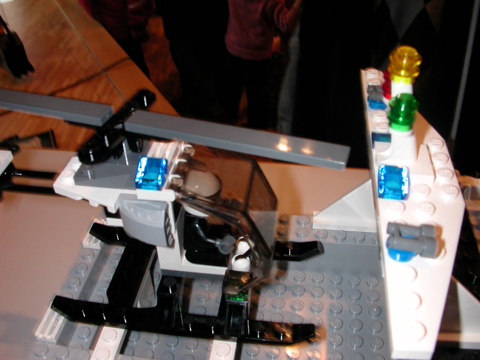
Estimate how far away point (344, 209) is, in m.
0.211
